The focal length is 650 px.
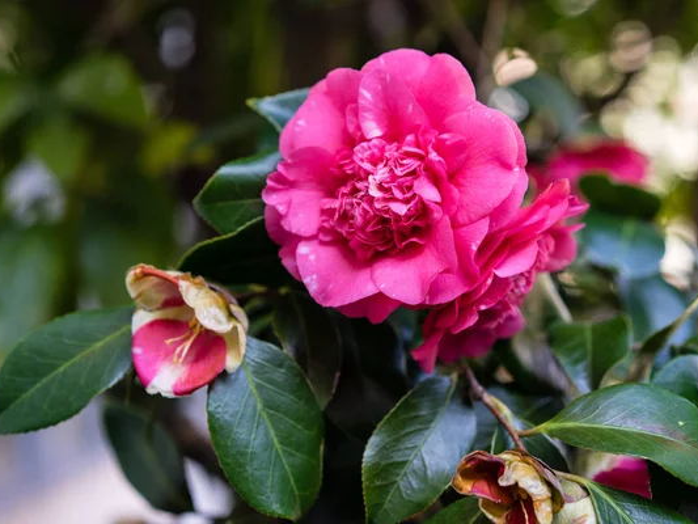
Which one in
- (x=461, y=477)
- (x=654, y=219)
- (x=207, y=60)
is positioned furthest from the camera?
(x=207, y=60)

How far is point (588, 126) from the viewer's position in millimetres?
765

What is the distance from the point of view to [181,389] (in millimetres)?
314

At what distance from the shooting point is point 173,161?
41.9 inches

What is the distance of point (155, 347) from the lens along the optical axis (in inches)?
13.1

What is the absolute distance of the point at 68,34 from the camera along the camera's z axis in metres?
1.15

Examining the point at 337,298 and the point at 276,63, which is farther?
the point at 276,63

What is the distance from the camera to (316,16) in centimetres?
100

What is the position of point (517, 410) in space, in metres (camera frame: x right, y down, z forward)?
(0.10, 0.09, 0.37)

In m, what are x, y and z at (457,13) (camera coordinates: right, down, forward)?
(0.19, -0.43, 1.11)

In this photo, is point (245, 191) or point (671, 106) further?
point (671, 106)

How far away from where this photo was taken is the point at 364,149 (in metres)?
0.32

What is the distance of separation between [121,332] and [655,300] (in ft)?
1.27

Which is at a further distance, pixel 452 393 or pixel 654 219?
pixel 654 219

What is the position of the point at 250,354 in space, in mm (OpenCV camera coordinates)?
(-52, 49, 339)

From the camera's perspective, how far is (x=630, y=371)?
1.36ft

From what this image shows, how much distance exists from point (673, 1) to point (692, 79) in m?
0.20

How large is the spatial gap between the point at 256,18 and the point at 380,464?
3.38 ft

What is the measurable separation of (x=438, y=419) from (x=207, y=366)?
0.40ft

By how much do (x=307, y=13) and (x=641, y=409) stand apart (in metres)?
0.86

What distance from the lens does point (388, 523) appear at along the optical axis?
30 cm

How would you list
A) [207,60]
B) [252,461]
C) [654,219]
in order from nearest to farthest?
[252,461]
[654,219]
[207,60]

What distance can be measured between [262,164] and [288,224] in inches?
2.8
